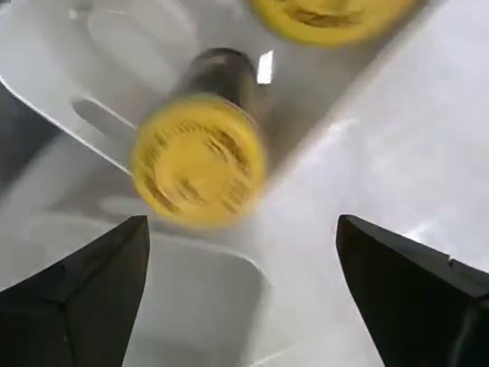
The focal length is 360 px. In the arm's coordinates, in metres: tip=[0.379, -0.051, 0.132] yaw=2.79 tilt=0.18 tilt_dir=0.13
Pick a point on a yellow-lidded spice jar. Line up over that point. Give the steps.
Yellow-lidded spice jar: pixel (200, 160)
Where the gripper would land: (251, 199)
Offset right in the image ≈ -0.018 m
Offset up in the image ≈ 0.014 m
Image right, in the arm's axes = (cos(yaw), sin(yaw)) = (cos(2.79), sin(2.79)) = (-0.939, 0.344)
Image up, in the arm's axes = (-sin(yaw), cos(yaw)) = (-0.344, -0.939)
Move = offset right * image right + offset up * image up = -0.018 * (-0.939, 0.344) + 0.014 * (-0.344, -0.939) = (0.012, -0.019) m
New position = tip + move = (0.379, -0.051) + (0.012, -0.019) = (0.391, -0.070) m
Distance to move = sqrt(0.012^2 + (-0.019)^2) = 0.022 m
Already lined up (within 0.02 m)? 0.022 >= 0.02, so no
